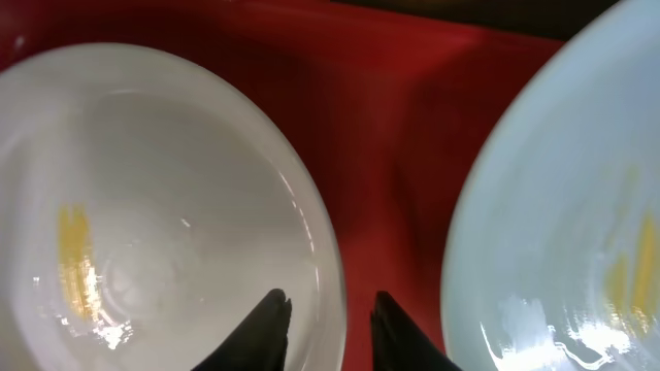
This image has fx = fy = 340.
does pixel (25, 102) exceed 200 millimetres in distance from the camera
no
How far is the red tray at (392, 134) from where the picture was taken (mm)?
127 millimetres
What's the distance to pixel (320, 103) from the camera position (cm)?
13.2 centimetres
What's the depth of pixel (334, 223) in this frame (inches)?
5.2 inches
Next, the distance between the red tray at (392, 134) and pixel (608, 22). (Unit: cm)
6.7 centimetres
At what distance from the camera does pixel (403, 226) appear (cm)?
12.8 centimetres
